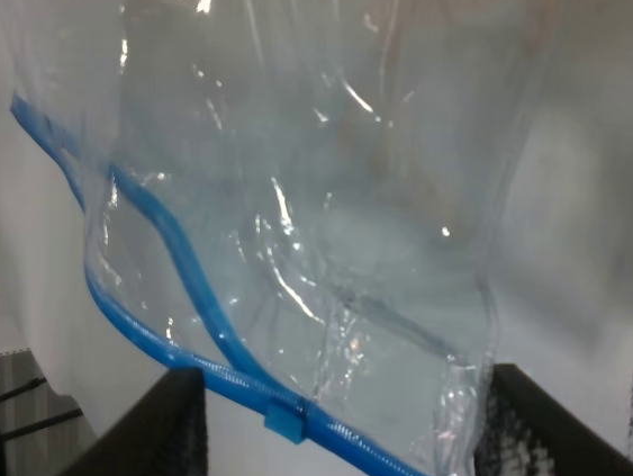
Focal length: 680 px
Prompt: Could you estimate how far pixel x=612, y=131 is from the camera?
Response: Maybe 5.4 inches.

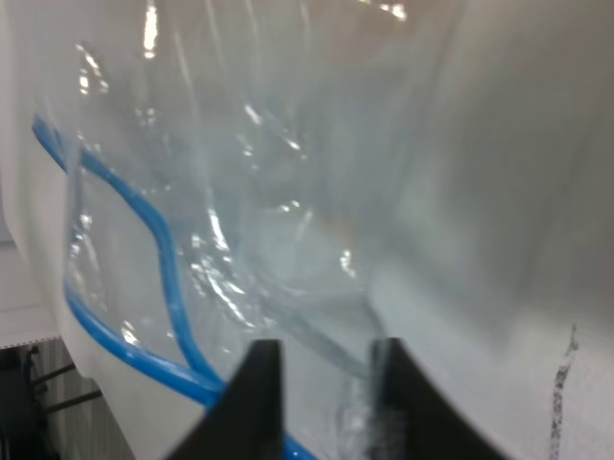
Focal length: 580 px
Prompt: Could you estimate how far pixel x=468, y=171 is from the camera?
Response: Maybe 5.4 inches.

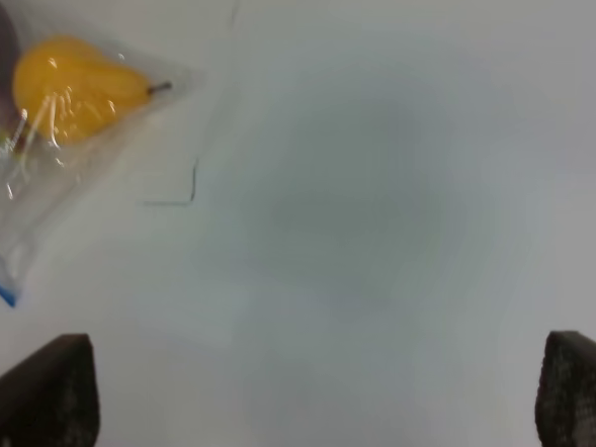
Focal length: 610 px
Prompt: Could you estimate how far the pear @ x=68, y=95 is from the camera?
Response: Maybe 18.4 inches.

